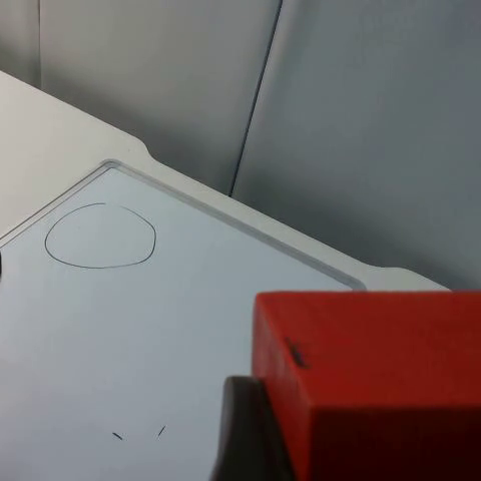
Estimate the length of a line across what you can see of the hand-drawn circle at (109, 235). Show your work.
Physical size ≈ 13.4 cm
Edge pixels: (46, 235), (155, 235)
Apparent size = 155 - 46 = 109 px
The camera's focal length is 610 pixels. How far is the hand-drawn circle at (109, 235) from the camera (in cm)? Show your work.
Depth = focal length · physical size / apparent size = 610 · 13.4 / 109 = 75.0 cm
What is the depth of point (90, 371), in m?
0.603
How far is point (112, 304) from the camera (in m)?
0.670
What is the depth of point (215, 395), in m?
0.603
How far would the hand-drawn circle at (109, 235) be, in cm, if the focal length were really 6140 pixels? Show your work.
Depth = focal length · physical size / apparent size = 6140 · 13.4 / 109 = 754.8 cm
